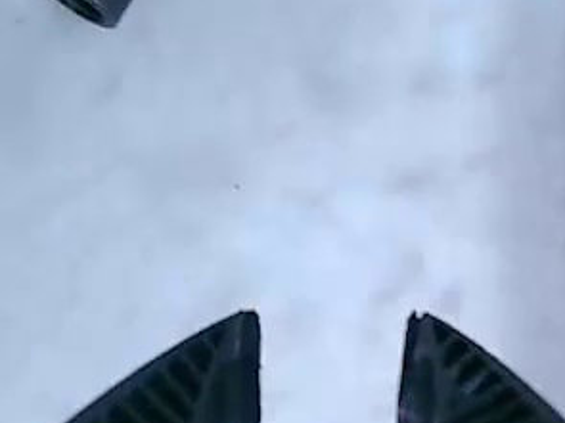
**Question:** how far is it the spot at pixel [219, 408] to the spot at pixel [516, 299]
(in cm) Format: JSON
**Answer:** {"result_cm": 12.4}

**Question:** Work out how far the spot at pixel [441, 6] is from the camera's viewpoint. (in cm) Format: JSON
**Answer:** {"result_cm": 21.5}

**Question:** Can you tell how far the spot at pixel [516, 299] is from the camera (cm)? Format: JSON
**Answer:** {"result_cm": 22.3}

**Question:** Please report the distance between the lens and the spot at pixel [451, 255]. (in cm) Format: JSON
**Answer:** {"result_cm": 21.7}

**Question:** what's the real distance the spot at pixel [451, 255] to the spot at pixel [405, 83]
(in cm) Format: JSON
**Answer:** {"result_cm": 4.5}

**Question:** Tell me whether the spot at pixel [405, 83] is closer to the camera than the spot at pixel [219, 408]. Format: JSON
**Answer:** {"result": false}

**Question:** Checking: how far is the spot at pixel [45, 18] from my camera right now (cm)? Format: JSON
**Answer:** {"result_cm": 18.8}

**Question:** what is distance of the spot at pixel [428, 125] to the camera
(in cm) Format: JSON
**Answer:** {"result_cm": 21.4}

